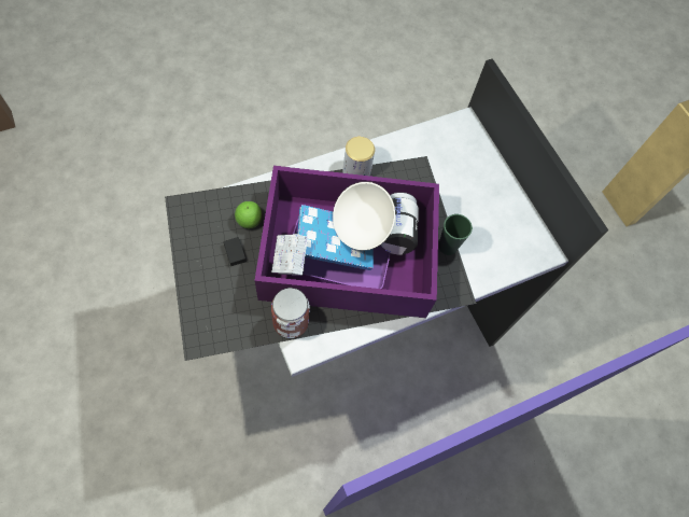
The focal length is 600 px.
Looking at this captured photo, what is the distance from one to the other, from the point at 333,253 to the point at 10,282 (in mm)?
1398

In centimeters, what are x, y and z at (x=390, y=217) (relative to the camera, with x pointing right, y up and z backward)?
(10.4, 9.5, -138.0)

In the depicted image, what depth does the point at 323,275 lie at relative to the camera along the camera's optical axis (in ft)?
4.778

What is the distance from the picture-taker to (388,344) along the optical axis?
2153mm

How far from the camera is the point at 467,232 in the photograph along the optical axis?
4.732 ft

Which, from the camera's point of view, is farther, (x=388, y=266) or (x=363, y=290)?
(x=388, y=266)

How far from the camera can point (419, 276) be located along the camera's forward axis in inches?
58.09

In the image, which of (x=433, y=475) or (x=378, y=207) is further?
(x=433, y=475)

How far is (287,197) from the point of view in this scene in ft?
5.063

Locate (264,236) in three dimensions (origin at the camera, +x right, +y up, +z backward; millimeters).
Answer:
(-181, 50, -1362)

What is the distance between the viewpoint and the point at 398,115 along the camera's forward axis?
101.71 inches

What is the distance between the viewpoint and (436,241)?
138.6 cm

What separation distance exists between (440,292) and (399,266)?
0.117 m

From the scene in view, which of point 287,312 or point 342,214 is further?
point 342,214

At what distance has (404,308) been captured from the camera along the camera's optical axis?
1.389 m

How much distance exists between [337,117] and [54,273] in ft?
4.139

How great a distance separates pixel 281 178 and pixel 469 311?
105.1 centimetres
